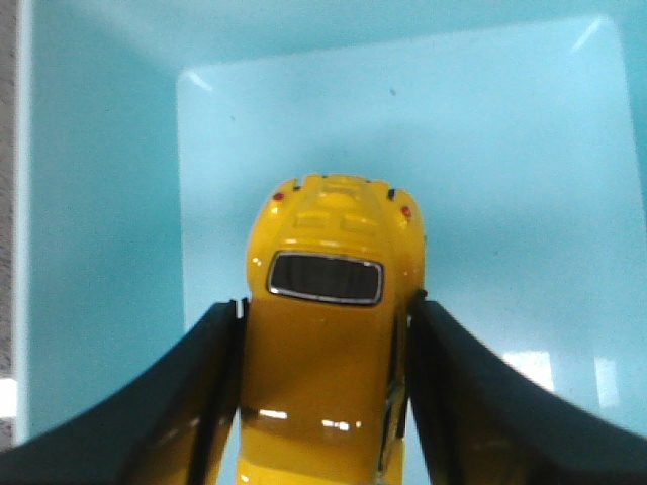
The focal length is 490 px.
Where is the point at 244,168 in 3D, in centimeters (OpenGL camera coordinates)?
(-4.2, 2.7, -25.8)

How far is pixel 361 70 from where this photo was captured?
25.2 centimetres

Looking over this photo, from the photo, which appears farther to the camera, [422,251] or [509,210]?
[509,210]

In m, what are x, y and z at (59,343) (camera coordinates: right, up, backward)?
(-0.089, -0.041, -0.167)

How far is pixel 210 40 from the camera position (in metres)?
0.231

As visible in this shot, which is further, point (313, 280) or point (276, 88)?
point (276, 88)

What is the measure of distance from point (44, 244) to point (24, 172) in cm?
2.4

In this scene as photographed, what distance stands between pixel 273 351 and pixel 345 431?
0.89 inches

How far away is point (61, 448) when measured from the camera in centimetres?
6.2

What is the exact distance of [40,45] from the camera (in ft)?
0.560

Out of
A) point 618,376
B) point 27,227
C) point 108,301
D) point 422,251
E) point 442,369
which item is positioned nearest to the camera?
point 442,369

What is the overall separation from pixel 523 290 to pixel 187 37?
0.193m

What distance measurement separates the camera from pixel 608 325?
0.741 ft

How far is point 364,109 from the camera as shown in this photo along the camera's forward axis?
250 mm

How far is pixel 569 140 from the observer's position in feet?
0.766

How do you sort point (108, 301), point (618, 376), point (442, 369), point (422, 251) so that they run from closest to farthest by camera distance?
1. point (442, 369)
2. point (422, 251)
3. point (108, 301)
4. point (618, 376)

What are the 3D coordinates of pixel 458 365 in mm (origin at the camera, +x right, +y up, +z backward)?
(23, -25, -86)

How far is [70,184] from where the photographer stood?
0.178 metres

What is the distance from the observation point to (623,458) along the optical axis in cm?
5.9

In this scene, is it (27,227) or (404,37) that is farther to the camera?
(404,37)

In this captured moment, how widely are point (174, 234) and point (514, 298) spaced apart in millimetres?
166

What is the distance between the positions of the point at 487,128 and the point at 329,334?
16.9cm

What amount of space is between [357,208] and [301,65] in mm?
162
